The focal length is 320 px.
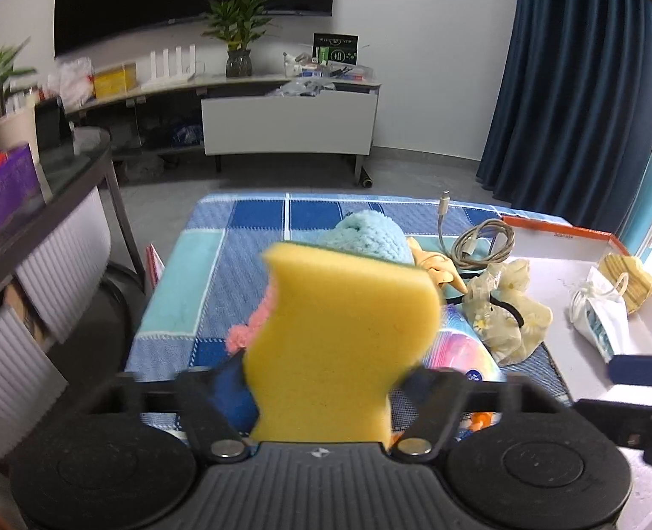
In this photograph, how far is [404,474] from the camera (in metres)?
0.049

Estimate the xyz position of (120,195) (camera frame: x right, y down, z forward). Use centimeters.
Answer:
(-38.6, -13.6, 50.0)

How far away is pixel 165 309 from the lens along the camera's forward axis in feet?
0.661

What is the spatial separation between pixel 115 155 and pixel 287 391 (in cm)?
129.5

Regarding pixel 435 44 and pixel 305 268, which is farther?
pixel 435 44

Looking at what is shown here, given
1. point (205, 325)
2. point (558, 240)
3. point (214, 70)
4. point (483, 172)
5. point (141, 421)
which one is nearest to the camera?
point (141, 421)

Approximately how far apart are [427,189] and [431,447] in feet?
4.395

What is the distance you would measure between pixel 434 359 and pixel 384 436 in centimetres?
5.5

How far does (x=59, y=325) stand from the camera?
0.982 ft

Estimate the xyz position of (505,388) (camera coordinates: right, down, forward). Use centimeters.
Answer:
(5.5, 3.7, 8.1)

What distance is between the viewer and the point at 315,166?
1332 mm

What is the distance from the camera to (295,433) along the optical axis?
118 mm

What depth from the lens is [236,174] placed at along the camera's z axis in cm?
123.3

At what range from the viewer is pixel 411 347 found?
4.15 inches

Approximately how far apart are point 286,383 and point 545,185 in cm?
127.2

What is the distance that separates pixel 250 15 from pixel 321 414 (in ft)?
4.073

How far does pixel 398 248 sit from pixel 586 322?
0.167 metres

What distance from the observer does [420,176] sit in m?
1.396

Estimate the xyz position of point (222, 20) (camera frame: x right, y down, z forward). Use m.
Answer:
(-0.364, -0.878, 0.842)

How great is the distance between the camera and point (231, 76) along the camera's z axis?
0.995 metres

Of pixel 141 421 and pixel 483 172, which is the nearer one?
pixel 141 421

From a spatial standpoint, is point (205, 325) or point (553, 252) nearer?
point (205, 325)

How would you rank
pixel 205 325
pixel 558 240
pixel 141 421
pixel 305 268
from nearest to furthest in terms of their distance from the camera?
pixel 141 421 < pixel 305 268 < pixel 205 325 < pixel 558 240
